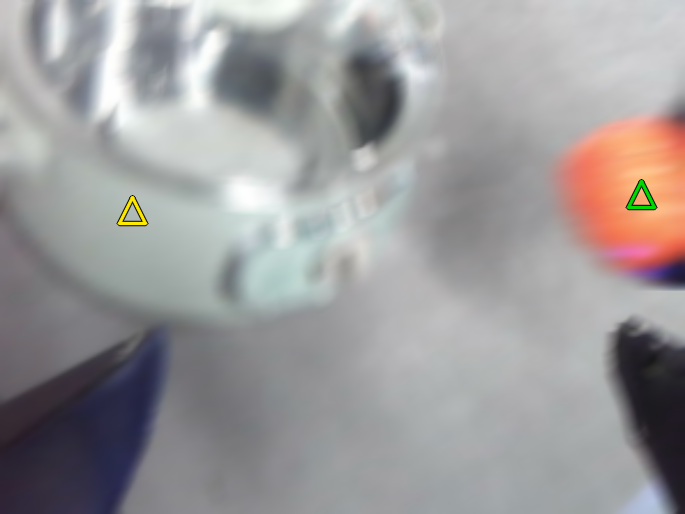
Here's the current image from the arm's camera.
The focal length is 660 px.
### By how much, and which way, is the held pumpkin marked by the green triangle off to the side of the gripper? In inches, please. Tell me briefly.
Looks like 4.2 in to the right.

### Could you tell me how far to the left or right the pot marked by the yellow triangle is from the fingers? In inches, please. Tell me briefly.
Should be 4.8 in to the left.

